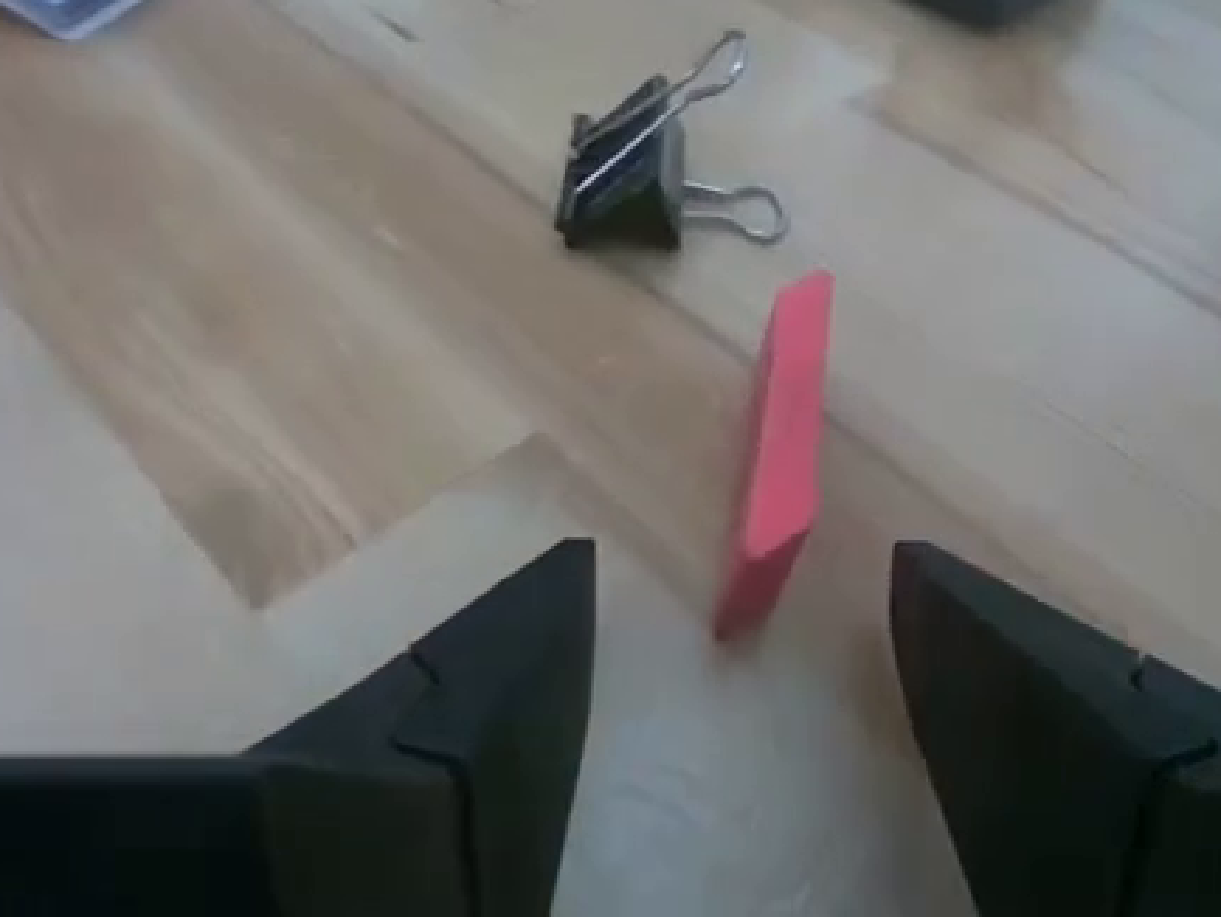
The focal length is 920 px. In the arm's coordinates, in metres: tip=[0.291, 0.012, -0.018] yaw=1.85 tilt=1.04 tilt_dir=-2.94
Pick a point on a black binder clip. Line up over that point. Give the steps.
Black binder clip: at (654, 156)
Going straight down, the gripper lands at: (747, 570)
Error right in the picture ~ -0.012 m
Error up in the picture ~ 0.076 m
Picture right, in the arm's axes = (cos(yaw), sin(yaw)) = (cos(1.85), sin(1.85)) = (-0.276, 0.961)
Picture up, in the arm's axes = (-sin(yaw), cos(yaw)) = (-0.961, -0.276)
Move = error right * picture right + error up * picture up = -0.012 * (-0.276, 0.961) + 0.076 * (-0.961, -0.276) = (-0.070, -0.033) m
New position = tip + move = (0.291, 0.012) + (-0.070, -0.033) = (0.221, -0.021) m
Distance to move = sqrt((-0.070)**2 + (-0.033)**2) = 0.077 m
Lined up already (within 0.02 m)? 0.077 >= 0.02, so no
